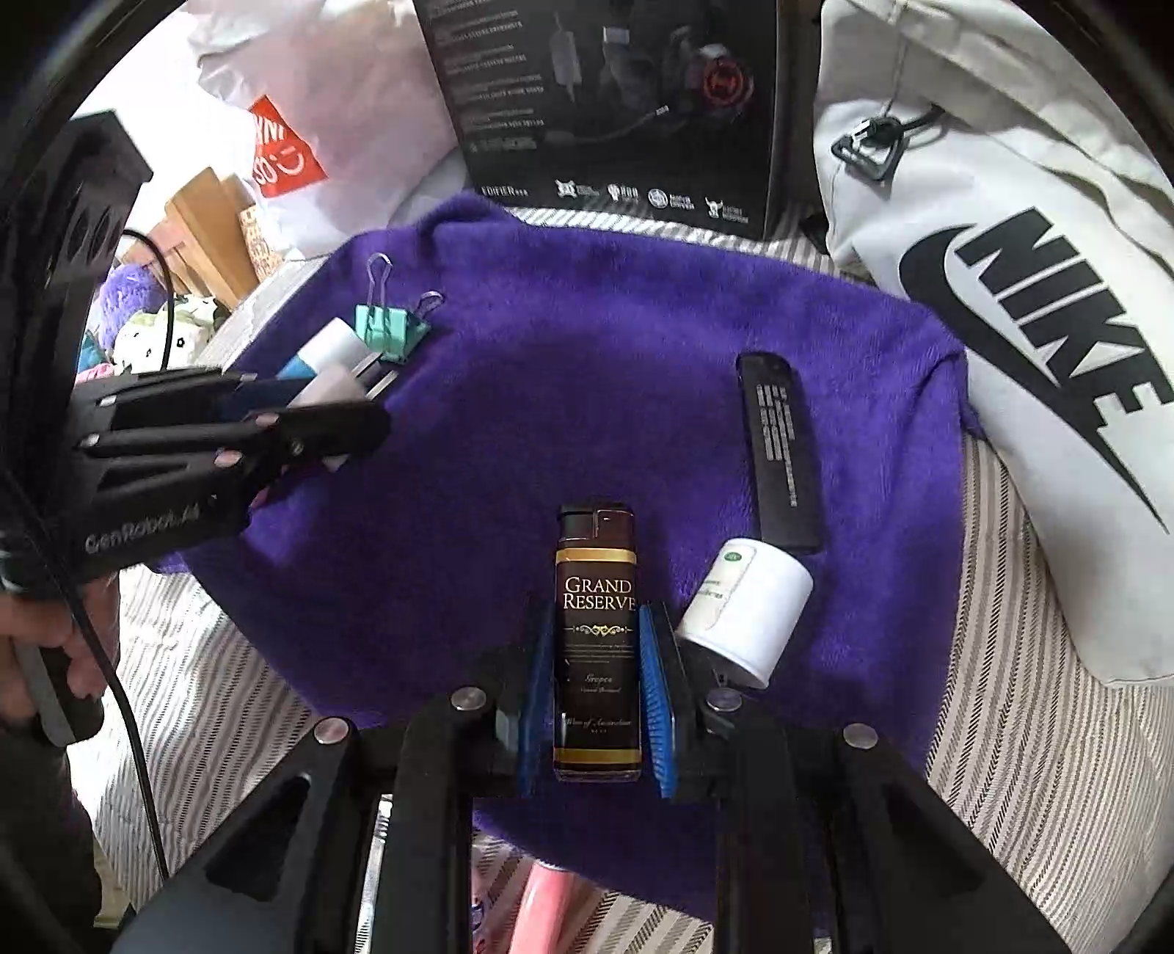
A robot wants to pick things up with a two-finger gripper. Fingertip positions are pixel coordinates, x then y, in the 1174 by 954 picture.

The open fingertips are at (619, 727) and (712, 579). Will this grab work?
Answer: No

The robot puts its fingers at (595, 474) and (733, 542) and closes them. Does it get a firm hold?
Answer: No

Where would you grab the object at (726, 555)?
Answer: [[664, 578], [810, 660]]

